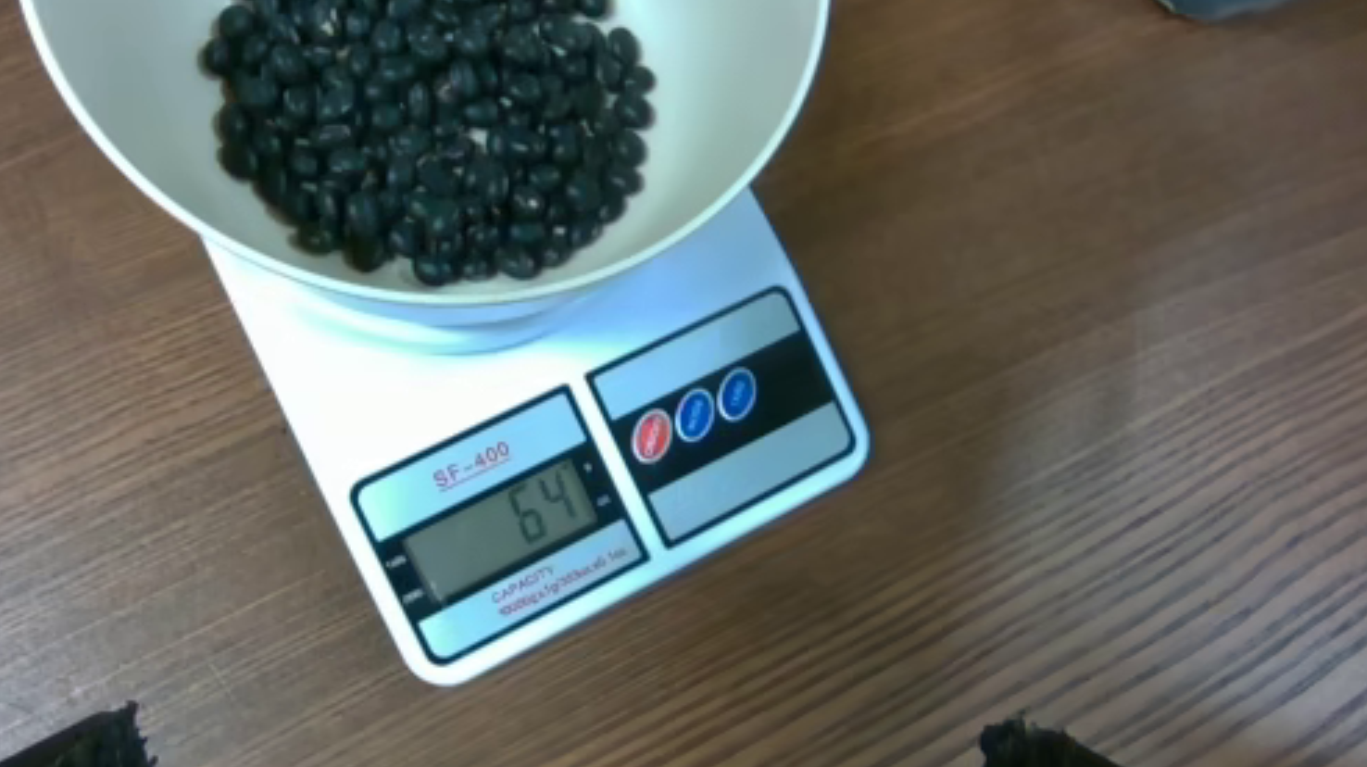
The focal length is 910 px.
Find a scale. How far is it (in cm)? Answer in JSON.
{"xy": [545, 465], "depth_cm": 25.5}
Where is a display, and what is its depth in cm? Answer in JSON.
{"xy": [526, 515], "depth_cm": 25.3}
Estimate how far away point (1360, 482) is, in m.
0.315
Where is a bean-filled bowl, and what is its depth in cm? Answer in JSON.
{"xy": [440, 126], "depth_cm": 23.9}
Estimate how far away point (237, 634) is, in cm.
25.6
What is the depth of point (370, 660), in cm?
26.0
